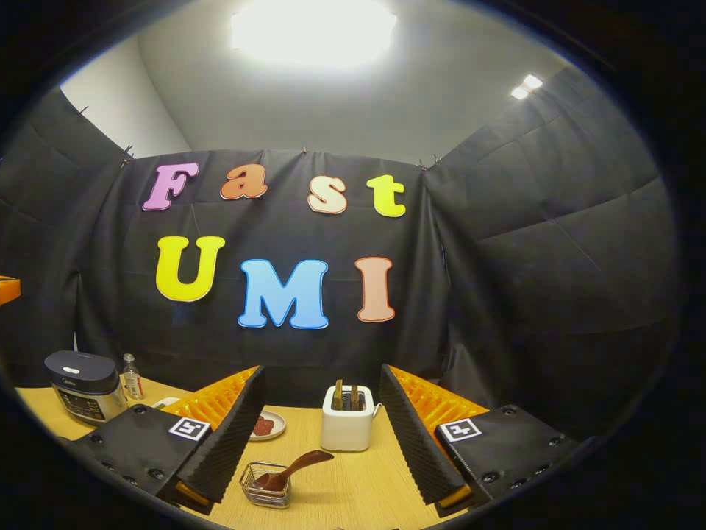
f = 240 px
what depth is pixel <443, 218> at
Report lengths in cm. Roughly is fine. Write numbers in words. One hundred twenty-four centimetres.
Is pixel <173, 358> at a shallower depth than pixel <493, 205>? Yes.
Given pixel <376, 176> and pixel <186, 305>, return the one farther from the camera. Pixel <376, 176>.
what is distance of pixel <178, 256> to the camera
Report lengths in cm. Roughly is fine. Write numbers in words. Eighty-one centimetres.
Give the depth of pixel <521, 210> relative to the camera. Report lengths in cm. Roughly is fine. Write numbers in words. Seventy-three centimetres.
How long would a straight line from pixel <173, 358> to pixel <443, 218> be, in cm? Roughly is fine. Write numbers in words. One hundred fifty-five centimetres.
